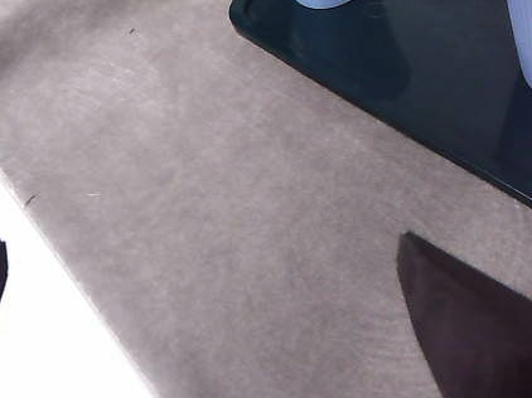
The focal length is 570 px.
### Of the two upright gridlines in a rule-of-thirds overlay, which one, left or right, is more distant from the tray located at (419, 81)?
left

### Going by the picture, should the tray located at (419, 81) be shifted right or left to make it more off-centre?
right

